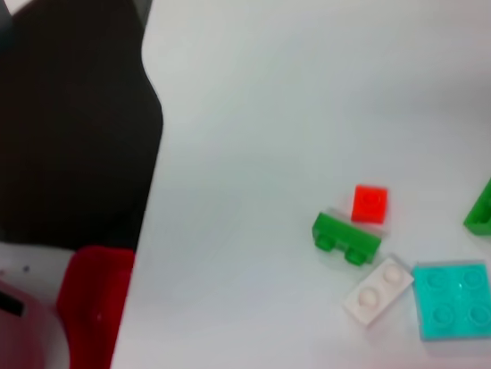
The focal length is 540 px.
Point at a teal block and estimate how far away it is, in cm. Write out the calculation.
Location: (454, 299)
Opposite edges: (453, 264), (456, 338)
Span in pixels = √((456 - 453)² + (338 - 264)²) = 74 px
Actual span ≈ 3.3 cm
Distance from the camera = focal length × actual span / span in pixels = 540 × 3.3 / 74 = 24.1 cm
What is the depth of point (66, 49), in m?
0.690
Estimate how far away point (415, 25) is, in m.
0.316
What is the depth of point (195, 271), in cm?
27.1
